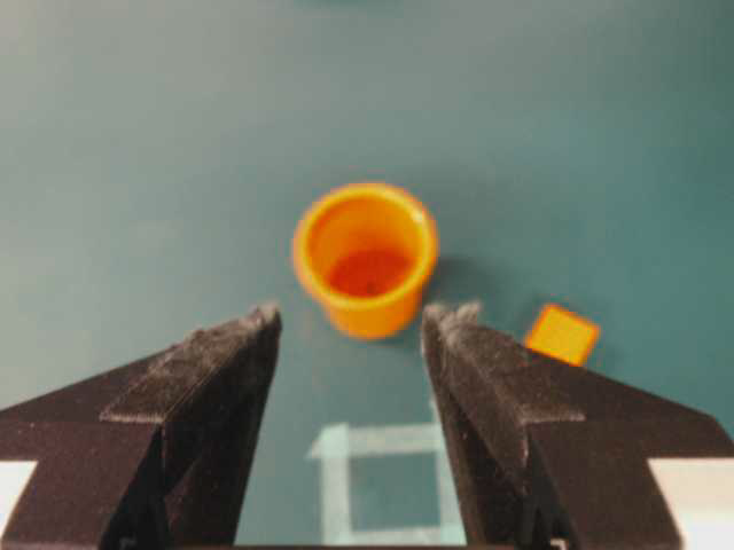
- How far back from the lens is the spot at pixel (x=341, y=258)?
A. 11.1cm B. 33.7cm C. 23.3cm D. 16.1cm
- B
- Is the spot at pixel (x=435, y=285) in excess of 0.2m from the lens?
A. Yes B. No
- A
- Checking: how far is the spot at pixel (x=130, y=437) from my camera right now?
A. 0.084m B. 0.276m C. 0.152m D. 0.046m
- A
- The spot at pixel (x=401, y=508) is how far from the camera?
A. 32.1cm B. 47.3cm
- A
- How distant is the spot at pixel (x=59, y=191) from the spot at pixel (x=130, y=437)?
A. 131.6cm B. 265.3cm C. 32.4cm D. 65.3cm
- C
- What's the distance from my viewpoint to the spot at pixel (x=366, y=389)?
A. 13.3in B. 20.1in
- A
